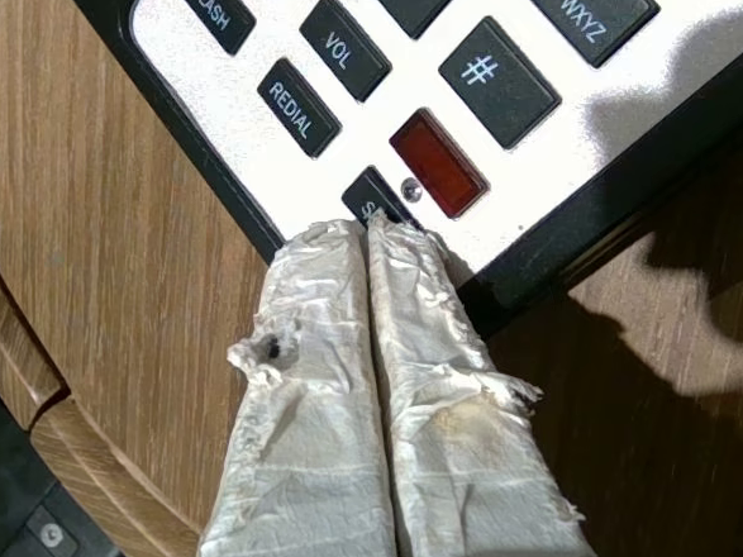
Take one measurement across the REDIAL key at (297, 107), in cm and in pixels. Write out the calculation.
Real span ≈ 1.5 cm
Edges: (269, 72), (327, 144)
Span in the image = √((327 - 269)² + (144 - 72)²) = 92 px
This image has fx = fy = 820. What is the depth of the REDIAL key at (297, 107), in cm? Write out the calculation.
Depth = focal length × real span / span in the image = 820 × 1.5 / 92 = 13.4 cm
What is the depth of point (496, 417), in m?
0.087
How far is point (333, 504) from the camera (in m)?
0.077
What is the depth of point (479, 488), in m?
0.079
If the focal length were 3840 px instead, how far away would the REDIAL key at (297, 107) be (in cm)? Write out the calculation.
Depth = focal length × real span / span in the image = 3840 × 1.5 / 92 = 62.6 cm
